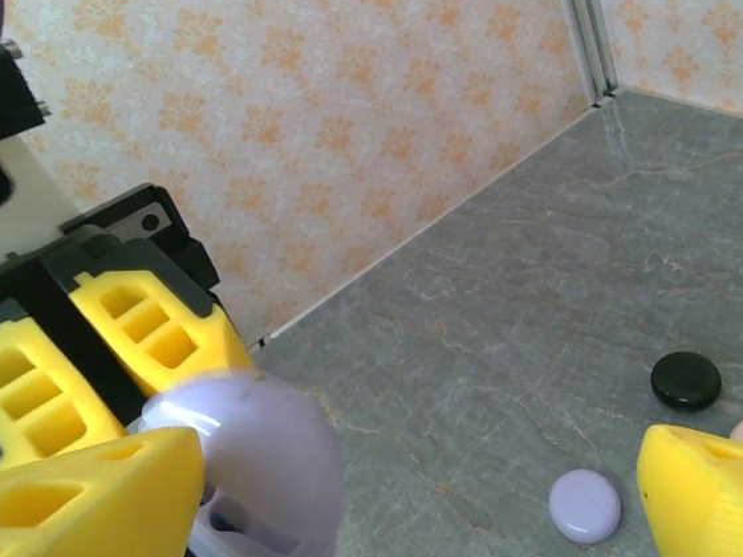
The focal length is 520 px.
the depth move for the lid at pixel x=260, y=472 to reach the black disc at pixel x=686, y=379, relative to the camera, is farther
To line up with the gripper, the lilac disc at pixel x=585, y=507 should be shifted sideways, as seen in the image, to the left.
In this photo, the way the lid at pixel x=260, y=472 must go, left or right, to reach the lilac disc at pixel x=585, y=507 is right.
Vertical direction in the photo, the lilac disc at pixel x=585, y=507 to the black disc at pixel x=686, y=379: up.
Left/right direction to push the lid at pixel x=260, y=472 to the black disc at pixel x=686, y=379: right.
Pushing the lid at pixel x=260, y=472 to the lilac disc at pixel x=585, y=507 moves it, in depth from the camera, farther
